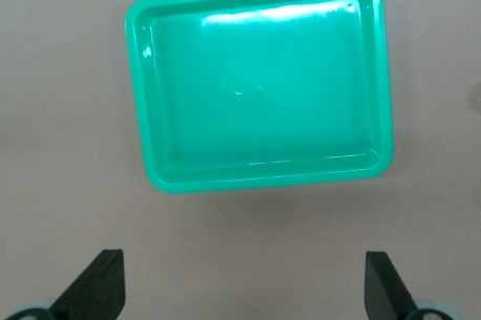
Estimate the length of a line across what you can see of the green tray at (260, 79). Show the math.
Physical size ~ 33.0 cm
Opposite edges: (135, 96), (387, 73)
Apparent size = sqrt((387 - 135)**2 + (96 - 73)**2) = 253 px
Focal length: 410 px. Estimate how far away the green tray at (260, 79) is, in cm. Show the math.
Distance = focal length * physical size / apparent size = 410 * 33.0 / 253 = 53.5 cm
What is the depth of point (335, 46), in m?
0.546
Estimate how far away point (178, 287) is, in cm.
61.1
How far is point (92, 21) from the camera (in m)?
0.559
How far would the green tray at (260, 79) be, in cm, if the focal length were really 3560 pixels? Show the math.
Distance = focal length * physical size / apparent size = 3560 * 33.0 / 253 = 464.3 cm
